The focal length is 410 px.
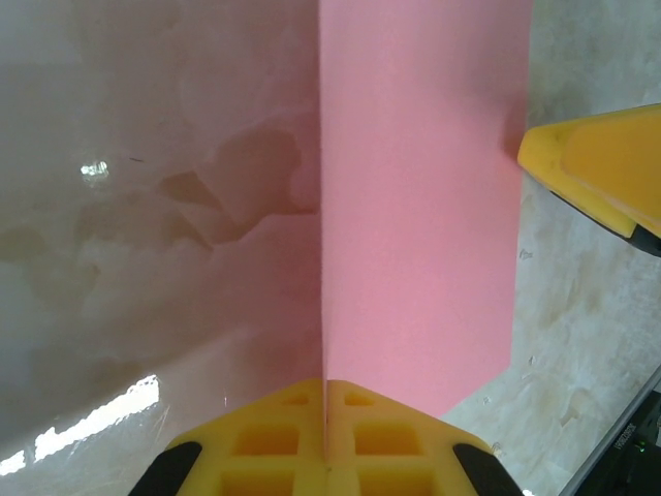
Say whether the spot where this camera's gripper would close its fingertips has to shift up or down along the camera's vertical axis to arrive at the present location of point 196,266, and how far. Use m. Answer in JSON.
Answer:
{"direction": "up", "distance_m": 0.031}

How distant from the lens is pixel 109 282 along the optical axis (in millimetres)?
93

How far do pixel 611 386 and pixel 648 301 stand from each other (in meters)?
0.089

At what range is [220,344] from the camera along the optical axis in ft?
0.372

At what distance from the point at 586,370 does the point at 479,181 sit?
213 mm

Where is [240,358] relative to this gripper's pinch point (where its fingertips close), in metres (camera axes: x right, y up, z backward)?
(-0.025, 0.003, -0.024)

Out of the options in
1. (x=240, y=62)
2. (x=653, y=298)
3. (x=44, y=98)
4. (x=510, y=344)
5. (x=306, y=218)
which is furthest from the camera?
(x=653, y=298)

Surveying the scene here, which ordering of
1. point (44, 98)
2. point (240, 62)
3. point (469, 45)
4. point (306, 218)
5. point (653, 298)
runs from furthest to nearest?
point (653, 298) > point (469, 45) > point (306, 218) > point (240, 62) > point (44, 98)

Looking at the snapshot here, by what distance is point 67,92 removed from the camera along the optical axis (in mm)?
82

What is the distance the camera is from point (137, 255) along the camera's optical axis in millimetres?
96

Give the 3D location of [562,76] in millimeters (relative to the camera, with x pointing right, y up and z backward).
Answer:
(120, 88, -203)

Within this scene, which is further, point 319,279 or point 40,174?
point 319,279

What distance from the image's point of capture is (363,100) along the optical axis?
0.128 m

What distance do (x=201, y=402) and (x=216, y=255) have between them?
42 millimetres

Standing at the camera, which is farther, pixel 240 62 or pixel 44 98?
pixel 240 62

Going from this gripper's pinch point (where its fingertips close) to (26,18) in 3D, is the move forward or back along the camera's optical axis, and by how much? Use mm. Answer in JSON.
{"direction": "back", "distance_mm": 17}

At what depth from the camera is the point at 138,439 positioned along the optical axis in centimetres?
10.4

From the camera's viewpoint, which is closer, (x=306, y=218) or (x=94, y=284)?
(x=94, y=284)

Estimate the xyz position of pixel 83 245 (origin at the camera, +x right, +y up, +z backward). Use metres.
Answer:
(-0.053, 0.001, -0.089)

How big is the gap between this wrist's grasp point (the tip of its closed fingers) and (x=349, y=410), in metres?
0.020

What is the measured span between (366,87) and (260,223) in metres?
0.056

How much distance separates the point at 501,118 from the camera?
0.577 feet

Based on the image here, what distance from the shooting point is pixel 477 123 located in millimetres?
167

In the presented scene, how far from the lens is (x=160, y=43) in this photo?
0.091 metres

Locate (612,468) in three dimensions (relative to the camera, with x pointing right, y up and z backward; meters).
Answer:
(0.257, -0.192, -0.357)

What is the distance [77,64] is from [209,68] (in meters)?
0.028
